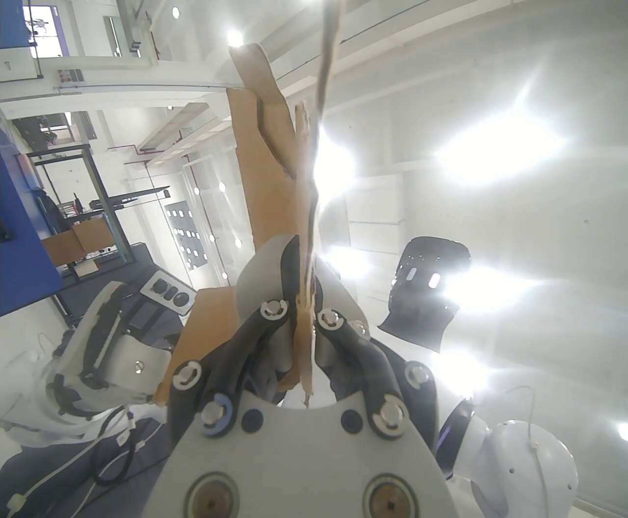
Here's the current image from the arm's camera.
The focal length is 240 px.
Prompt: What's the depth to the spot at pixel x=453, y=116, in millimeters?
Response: Somewhere near 3654 millimeters.

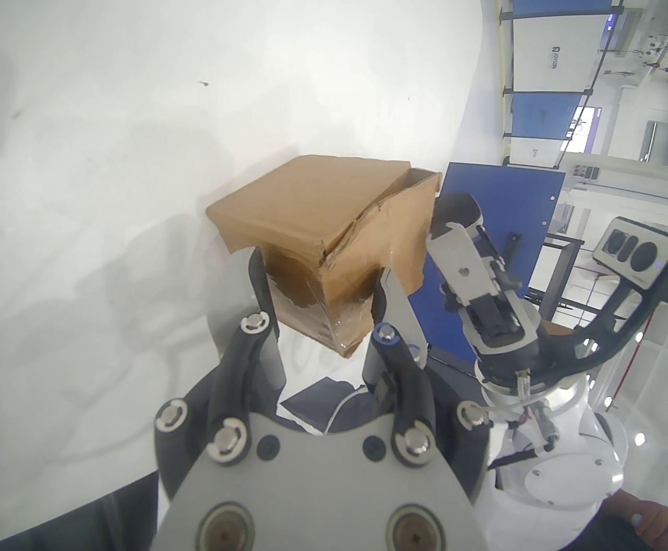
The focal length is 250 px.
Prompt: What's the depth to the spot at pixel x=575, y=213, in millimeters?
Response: Somewhere near 4404 millimeters.

